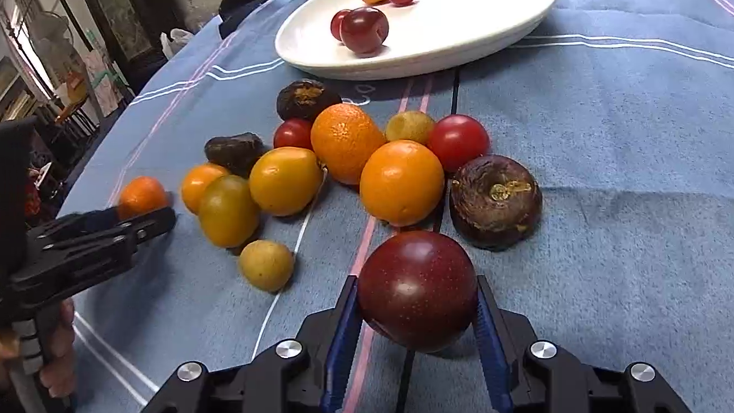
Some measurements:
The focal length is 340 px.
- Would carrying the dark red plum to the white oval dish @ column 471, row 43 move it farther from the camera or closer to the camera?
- Farther.
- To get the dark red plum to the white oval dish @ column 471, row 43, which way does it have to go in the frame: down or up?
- Up.
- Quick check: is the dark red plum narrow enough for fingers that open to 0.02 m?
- No.
